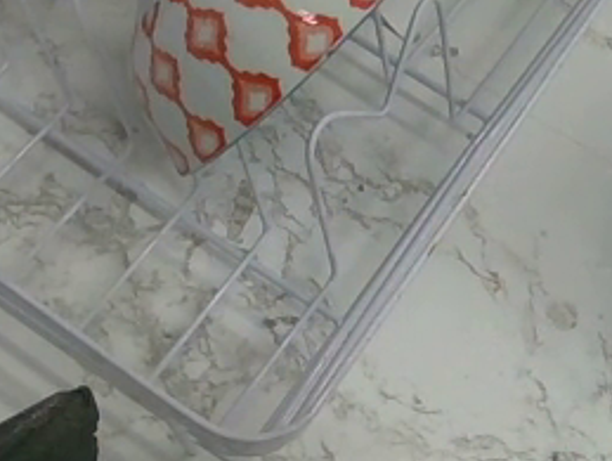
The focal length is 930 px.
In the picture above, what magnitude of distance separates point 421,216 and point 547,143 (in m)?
0.073

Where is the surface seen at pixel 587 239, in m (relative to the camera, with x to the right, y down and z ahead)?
(0.118, 0.004, 0.383)

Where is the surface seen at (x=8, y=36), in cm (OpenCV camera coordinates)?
(-12.3, -7.9, 39.8)

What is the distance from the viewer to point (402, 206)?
0.381m

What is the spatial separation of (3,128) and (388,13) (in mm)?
174

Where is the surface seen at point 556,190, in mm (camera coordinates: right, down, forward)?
(107, -17, 393)

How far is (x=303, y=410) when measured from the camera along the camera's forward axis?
12.94 inches

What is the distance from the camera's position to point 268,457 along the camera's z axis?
1.076 feet

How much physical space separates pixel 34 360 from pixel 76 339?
0.054 ft

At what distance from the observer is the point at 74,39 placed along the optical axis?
0.401 metres

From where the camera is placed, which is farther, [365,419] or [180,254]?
[180,254]

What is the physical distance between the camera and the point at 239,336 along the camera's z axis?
347 millimetres

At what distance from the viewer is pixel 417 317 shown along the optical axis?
35.9 centimetres

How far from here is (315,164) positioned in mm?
386

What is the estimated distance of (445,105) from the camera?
1.332 ft

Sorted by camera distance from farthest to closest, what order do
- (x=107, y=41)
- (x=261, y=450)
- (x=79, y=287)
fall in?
(x=107, y=41) → (x=79, y=287) → (x=261, y=450)

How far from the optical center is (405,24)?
424mm

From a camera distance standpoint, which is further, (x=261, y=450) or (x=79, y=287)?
(x=79, y=287)

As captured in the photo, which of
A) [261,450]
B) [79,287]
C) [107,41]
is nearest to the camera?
[261,450]

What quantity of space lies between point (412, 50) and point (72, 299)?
0.183 m

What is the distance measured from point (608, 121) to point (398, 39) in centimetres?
10.2

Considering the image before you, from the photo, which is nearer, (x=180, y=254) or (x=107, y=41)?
(x=180, y=254)

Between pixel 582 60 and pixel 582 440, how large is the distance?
18.2cm
